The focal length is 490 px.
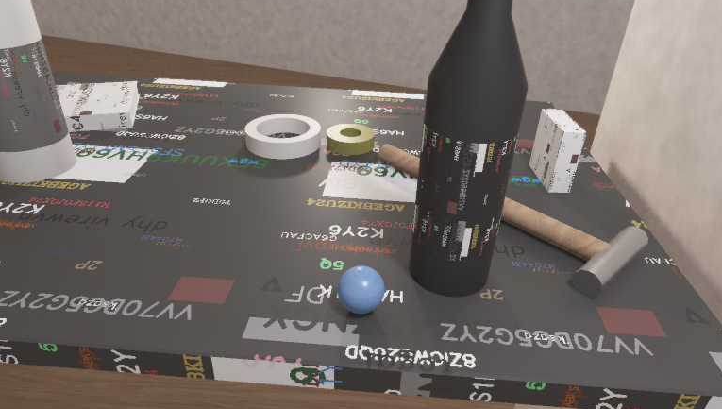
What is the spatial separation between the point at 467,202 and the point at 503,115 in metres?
0.074

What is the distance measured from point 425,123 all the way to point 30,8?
46.1cm

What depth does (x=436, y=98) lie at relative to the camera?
365 millimetres

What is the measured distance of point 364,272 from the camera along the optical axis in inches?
15.89

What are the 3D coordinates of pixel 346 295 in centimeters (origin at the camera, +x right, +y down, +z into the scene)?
(-1.1, 7.3, 39.9)

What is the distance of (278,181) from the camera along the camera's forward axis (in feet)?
2.010

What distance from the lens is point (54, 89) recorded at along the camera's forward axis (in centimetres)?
58.5

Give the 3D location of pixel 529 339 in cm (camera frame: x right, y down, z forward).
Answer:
(13.8, 11.0, 39.9)

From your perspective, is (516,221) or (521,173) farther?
(521,173)

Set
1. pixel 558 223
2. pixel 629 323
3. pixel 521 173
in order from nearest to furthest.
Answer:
1. pixel 629 323
2. pixel 558 223
3. pixel 521 173

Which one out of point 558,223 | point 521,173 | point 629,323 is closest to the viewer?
point 629,323

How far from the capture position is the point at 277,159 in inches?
26.25

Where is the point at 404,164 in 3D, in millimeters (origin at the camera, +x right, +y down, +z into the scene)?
(56, -51, 628)

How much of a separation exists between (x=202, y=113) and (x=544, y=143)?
52.6cm

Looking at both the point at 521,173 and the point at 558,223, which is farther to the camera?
the point at 521,173

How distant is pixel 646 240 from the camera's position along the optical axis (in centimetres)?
49.3

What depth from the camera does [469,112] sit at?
0.352m

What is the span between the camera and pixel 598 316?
42.4cm

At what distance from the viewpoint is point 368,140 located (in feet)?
2.251

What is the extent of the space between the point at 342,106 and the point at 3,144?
483mm

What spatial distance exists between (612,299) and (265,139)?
0.454 meters

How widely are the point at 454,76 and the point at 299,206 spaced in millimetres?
271
